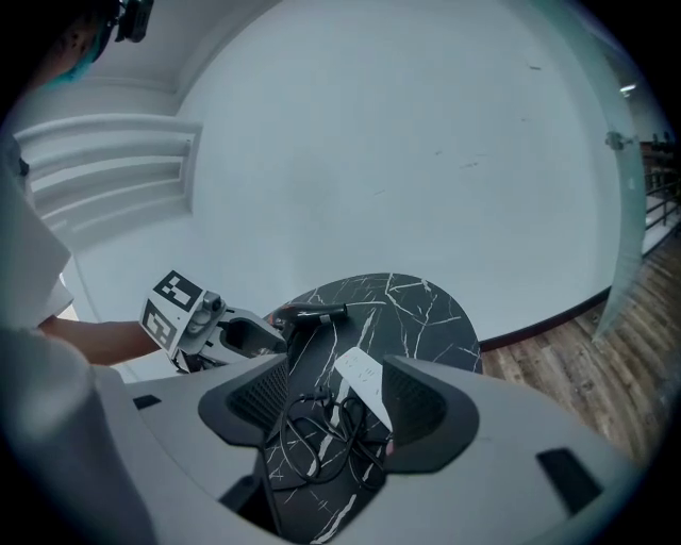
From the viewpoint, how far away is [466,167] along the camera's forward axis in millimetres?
438

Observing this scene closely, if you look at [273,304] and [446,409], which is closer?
[446,409]

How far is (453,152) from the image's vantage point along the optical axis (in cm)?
43.1

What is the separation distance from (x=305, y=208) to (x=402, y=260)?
1.566 ft

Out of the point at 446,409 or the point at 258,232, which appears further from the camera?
the point at 258,232

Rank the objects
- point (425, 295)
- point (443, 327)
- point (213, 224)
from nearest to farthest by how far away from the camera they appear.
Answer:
1. point (443, 327)
2. point (425, 295)
3. point (213, 224)

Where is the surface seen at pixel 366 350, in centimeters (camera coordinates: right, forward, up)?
(4.7, 28.3, -14.3)

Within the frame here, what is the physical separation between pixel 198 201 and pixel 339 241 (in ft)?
3.33

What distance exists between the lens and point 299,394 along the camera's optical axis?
23.7 cm

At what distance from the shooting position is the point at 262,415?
67mm

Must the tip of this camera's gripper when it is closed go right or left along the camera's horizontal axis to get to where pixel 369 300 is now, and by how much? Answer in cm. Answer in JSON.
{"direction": "right", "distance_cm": 8.7}

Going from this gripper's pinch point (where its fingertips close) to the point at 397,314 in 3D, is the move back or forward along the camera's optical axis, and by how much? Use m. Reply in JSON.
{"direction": "forward", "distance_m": 0.237}

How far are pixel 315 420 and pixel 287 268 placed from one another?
0.72 metres

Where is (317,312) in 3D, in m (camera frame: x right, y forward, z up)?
(-0.062, 0.406, -0.098)

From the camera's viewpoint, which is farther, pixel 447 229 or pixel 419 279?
pixel 447 229

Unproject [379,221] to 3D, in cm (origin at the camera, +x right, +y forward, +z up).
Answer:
(15.1, 61.5, 21.0)

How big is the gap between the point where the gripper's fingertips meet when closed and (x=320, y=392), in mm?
187

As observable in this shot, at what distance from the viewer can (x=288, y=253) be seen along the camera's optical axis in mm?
784

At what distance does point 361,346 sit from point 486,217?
66.4 centimetres

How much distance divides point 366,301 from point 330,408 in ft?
0.96

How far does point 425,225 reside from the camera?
56.9 cm

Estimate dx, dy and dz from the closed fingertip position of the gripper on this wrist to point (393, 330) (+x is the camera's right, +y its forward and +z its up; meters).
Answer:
(0.110, 0.198, -0.059)

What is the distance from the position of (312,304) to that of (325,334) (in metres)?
0.09

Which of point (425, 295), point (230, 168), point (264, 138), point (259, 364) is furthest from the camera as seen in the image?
point (230, 168)

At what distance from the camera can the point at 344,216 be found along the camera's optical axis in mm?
646

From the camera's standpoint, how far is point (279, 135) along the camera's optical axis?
56.2cm

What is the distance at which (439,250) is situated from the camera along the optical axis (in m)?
0.59
